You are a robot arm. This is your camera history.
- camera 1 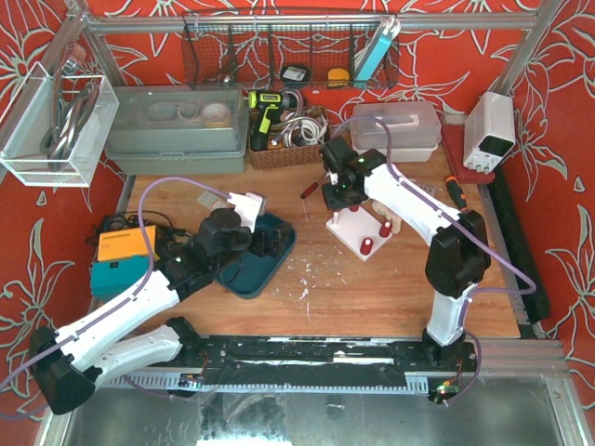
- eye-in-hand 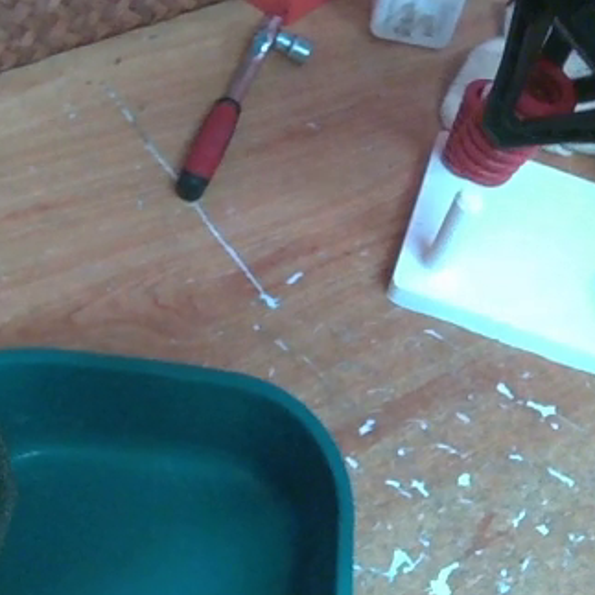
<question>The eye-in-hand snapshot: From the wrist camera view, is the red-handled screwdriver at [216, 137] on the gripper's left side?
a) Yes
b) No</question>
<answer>a</answer>
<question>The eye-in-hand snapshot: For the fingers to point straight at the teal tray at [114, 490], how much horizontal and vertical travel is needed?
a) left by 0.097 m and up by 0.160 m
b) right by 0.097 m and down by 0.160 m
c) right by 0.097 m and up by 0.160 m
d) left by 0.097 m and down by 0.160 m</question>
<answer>d</answer>
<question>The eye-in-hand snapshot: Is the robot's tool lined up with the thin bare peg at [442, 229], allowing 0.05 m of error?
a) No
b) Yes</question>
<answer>a</answer>
